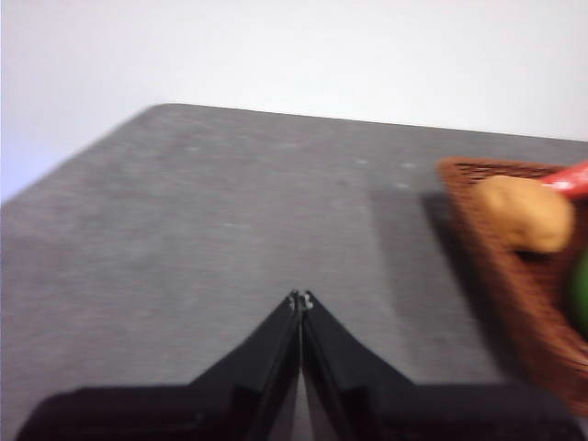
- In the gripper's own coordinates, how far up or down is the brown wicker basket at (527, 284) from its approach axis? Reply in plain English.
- Shift 2.3 inches down.
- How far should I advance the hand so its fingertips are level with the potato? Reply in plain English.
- The potato is 8.4 inches ahead.
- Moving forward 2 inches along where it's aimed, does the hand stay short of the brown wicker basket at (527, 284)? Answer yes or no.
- Yes.
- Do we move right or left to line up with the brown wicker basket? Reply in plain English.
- Right, that's it.
